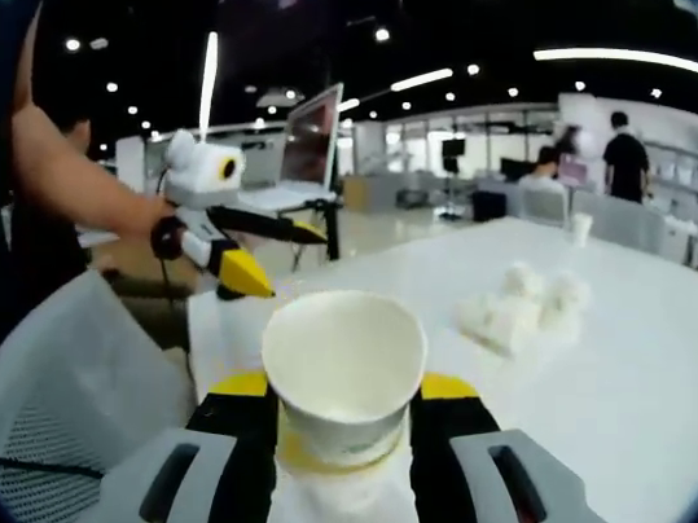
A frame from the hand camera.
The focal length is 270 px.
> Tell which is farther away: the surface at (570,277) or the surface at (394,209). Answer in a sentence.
The surface at (394,209) is farther.
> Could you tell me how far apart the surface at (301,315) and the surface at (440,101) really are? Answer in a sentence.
It's about 613.4 centimeters.
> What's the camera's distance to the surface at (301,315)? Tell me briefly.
Approximately 11.3 centimeters.
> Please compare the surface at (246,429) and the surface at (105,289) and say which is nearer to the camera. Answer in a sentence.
That would be the surface at (246,429).
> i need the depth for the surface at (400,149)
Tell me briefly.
541.8 centimeters.
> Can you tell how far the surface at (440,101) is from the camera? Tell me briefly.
Around 483.7 centimeters.
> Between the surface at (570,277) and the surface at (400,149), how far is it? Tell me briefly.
About 572.9 centimeters.
